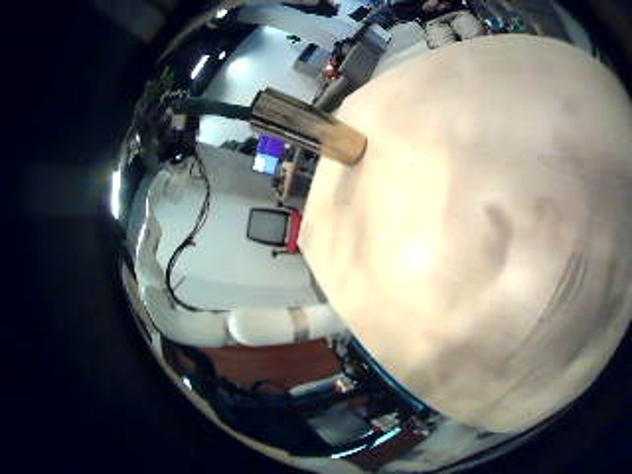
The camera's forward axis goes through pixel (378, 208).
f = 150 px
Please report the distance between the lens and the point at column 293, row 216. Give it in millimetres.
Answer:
1712 mm.
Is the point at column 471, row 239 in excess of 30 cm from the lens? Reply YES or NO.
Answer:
NO.
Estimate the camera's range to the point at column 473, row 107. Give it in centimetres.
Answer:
18.4 cm.
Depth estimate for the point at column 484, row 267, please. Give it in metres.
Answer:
0.144 m.
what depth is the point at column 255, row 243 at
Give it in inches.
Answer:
64.5 in.
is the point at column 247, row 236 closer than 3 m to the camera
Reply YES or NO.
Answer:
YES.
